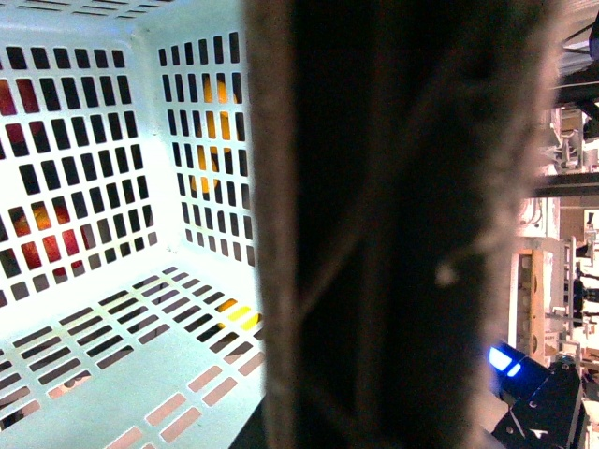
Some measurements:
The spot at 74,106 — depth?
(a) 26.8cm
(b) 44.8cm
(a) 26.8cm
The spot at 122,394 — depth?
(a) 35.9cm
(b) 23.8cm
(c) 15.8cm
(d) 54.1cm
(b) 23.8cm
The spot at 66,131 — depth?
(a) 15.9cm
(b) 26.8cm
(b) 26.8cm
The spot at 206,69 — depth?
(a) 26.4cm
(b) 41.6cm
(a) 26.4cm
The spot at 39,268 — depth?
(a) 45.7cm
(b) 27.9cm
(b) 27.9cm
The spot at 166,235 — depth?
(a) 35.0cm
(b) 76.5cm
(a) 35.0cm
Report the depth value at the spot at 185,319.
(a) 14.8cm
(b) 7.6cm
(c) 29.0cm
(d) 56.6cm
(c) 29.0cm
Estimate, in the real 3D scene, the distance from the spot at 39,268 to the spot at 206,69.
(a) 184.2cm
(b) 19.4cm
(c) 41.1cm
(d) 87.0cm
(b) 19.4cm
